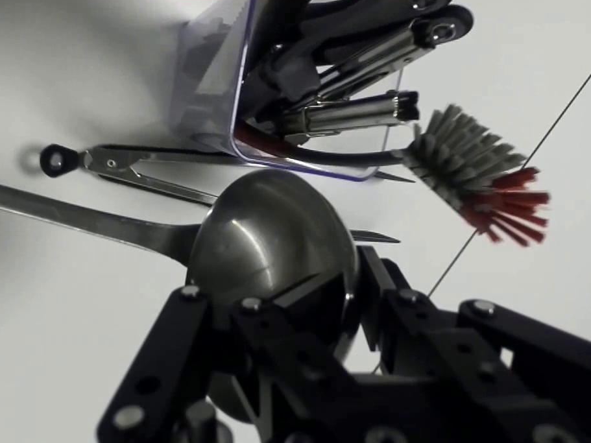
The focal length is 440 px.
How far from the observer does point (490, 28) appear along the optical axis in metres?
0.52

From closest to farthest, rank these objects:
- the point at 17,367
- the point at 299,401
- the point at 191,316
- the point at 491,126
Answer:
the point at 299,401 → the point at 191,316 → the point at 17,367 → the point at 491,126

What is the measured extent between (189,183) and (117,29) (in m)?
0.13

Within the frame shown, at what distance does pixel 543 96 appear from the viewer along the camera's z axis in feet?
1.96

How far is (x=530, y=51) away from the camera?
1.854ft

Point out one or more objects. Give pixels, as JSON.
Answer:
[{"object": "ladle", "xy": [275, 233]}]

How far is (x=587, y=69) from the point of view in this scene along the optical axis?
62.8 centimetres

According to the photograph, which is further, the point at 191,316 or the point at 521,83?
the point at 521,83

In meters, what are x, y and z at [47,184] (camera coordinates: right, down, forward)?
(-0.195, -0.029, 0.338)

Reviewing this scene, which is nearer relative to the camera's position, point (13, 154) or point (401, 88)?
point (13, 154)

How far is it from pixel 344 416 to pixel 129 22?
354mm

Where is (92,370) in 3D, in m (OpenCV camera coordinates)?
(-0.183, 0.134, 0.388)

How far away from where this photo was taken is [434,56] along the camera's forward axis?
49.5 centimetres

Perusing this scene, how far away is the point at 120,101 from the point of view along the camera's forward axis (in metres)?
0.35

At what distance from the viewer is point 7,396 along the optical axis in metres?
0.36

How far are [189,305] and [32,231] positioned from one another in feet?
0.92

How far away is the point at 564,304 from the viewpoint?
73.9 centimetres

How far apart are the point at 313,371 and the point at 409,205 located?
1.501ft
